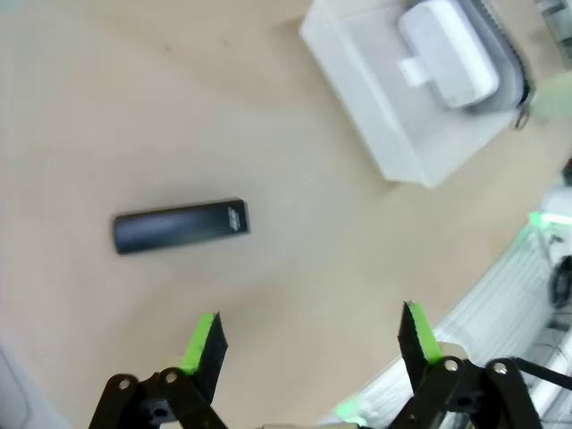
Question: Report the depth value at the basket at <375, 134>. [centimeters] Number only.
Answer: 31.2

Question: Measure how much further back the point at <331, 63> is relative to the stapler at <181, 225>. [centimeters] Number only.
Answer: 6.4

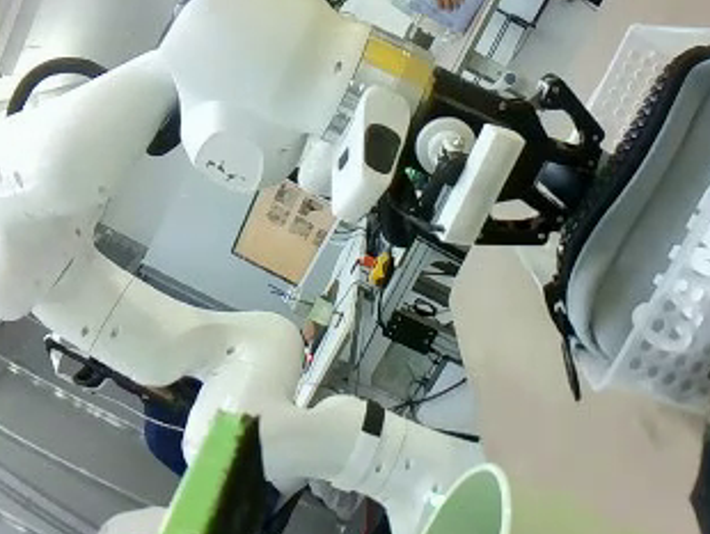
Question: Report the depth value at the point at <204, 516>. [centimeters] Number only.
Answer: 11.0

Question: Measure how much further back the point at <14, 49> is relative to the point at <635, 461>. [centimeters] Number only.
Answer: 264.7

